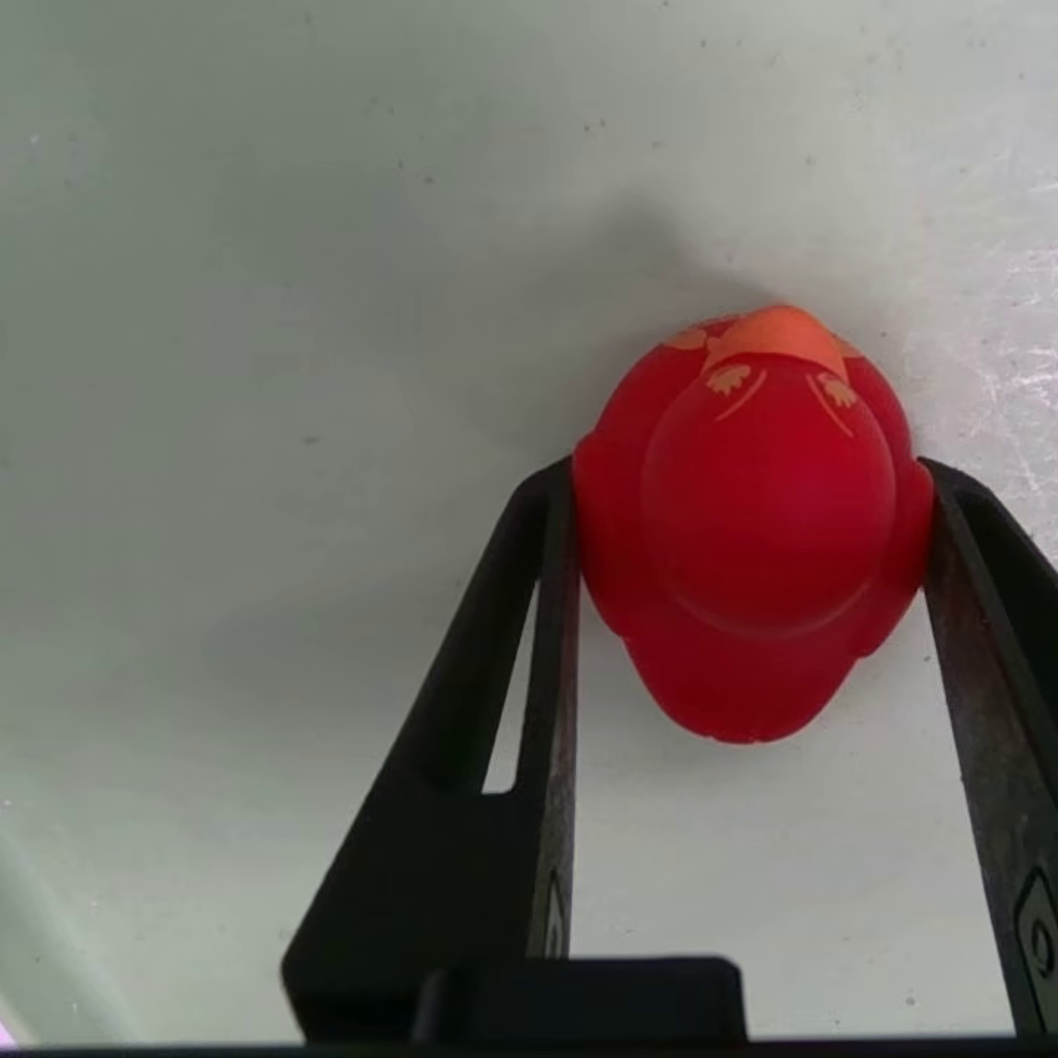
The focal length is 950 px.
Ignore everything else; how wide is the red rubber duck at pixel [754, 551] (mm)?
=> 41 mm
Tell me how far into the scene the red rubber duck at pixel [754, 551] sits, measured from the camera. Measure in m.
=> 0.088 m
